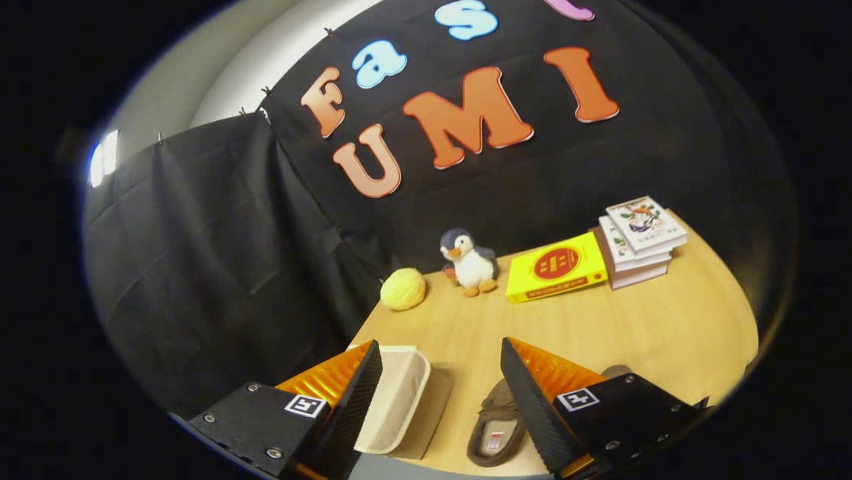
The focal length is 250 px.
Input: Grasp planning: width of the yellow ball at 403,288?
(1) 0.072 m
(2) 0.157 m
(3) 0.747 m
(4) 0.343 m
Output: 2
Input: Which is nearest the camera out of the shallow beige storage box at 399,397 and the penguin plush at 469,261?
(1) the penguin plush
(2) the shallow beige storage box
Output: 2
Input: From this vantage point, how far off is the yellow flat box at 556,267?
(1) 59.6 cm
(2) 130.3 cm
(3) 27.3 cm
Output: 1
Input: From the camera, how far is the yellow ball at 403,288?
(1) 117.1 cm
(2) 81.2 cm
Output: 2
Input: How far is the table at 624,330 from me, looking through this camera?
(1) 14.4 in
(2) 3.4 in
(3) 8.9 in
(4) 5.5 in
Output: 1
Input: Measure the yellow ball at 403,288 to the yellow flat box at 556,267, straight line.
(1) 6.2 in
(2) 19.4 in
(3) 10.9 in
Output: 2
